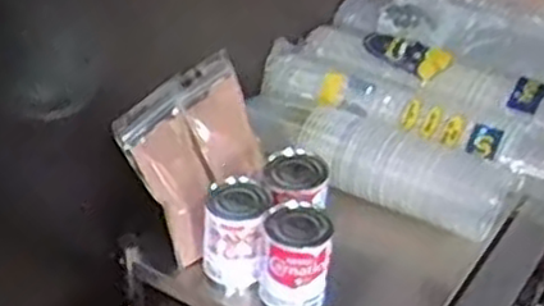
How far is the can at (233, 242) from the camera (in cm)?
91.3
